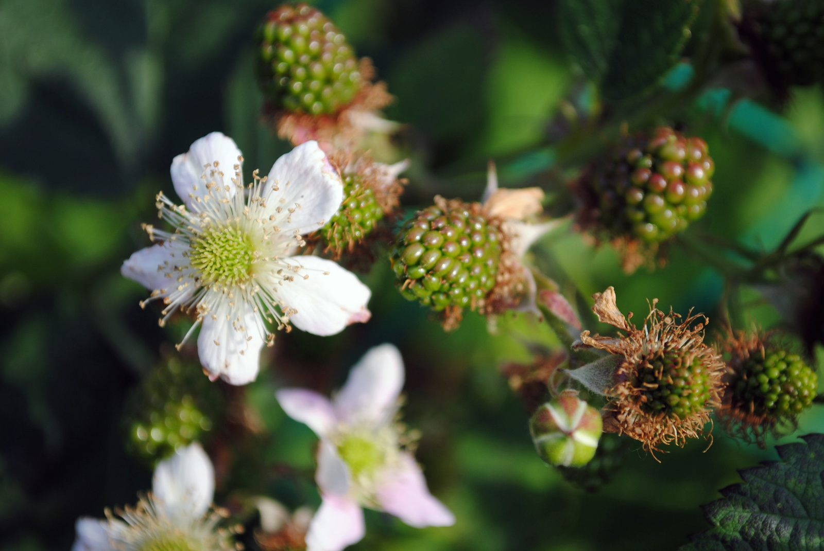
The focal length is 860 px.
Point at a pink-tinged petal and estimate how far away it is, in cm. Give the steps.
Position in the image: (325, 297)
Opposite edges: (284, 282), (369, 316)
Size in the image = sqrt((369 - 284)**2 + (316 - 282)**2) = 92 px
True size ~ 1.0 cm
Distance from the camera = focal length * true size / size in the image = 860 * 1.0 / 92 = 9.3 cm
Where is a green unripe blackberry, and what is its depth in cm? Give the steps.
Position in the image: (649, 186)
Opposite edges: (583, 216), (712, 160)
Size in the image = sqrt((712 - 583)**2 + (216 - 160)**2) = 141 px
True size ~ 1.6 cm
Distance from the camera = focal length * true size / size in the image = 860 * 1.6 / 141 = 9.8 cm
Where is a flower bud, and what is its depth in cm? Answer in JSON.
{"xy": [566, 431], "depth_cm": 8.9}
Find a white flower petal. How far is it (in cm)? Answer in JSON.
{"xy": [305, 189], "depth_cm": 9.4}
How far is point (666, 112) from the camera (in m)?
0.11
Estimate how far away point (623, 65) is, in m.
0.11
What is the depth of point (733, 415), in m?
0.10
